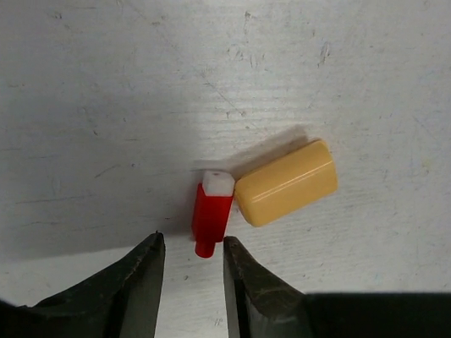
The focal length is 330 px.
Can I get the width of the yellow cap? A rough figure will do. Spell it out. Two centimetres.
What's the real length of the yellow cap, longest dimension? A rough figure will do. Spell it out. Four centimetres.
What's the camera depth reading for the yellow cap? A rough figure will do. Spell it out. Thirteen centimetres.
